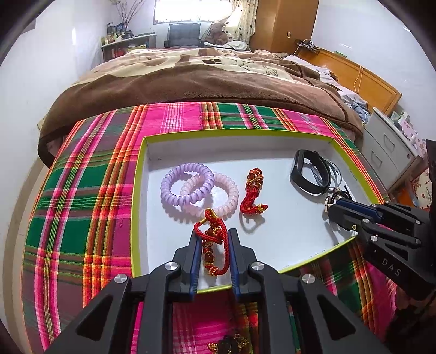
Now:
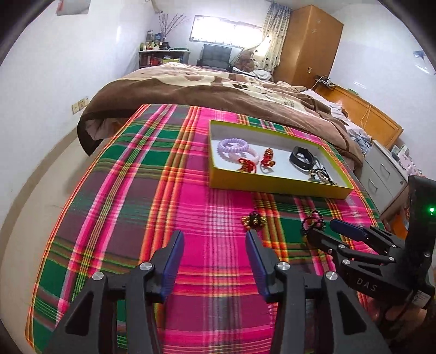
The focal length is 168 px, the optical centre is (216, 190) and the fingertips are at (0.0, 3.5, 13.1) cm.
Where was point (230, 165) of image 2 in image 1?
[181, 228]
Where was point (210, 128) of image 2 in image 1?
[145, 154]
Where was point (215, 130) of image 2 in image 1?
[159, 149]
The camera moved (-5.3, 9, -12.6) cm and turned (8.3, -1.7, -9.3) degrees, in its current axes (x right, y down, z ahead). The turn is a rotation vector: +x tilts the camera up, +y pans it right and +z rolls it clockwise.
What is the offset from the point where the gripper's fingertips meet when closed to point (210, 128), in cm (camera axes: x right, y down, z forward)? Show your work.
Same point in image 1: (145, 154)
Lens distortion: small
Corrected for the turn = (145, 154) rotated by (-8.3, 1.7, 9.3) degrees = (157, 169)
Shift in x = 157 - 210 = -53 px
Pixels from centre = 157 - 216 = -59 px
Depth = (focal length · move right - pixels from centre · move ahead) / shift = (168 · (-5.3) - (-59) · (-12.6)) / (-53) = (-890.4 - 743.4) / (-53) = -1633.8 / (-53) = 30.8 cm
Right of the camera ≈ -1.0 cm
Down from the camera ≈ -11.9 cm
Offset = (right, down, depth) - fingertips = (-1.0, -11.9, 30.8) - (0.0, 3.5, 13.1) = (-1.0, -15.4, 17.7) cm
Between the fingers? no
